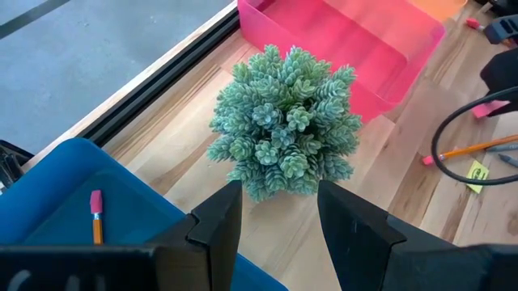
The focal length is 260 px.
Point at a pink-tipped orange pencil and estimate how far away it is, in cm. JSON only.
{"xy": [95, 198], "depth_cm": 27.4}
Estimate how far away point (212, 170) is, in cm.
31.3
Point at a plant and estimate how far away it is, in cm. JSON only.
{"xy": [286, 125], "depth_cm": 20.5}
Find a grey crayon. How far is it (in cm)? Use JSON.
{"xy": [498, 146], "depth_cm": 38.6}
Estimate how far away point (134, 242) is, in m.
0.272
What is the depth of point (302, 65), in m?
0.217
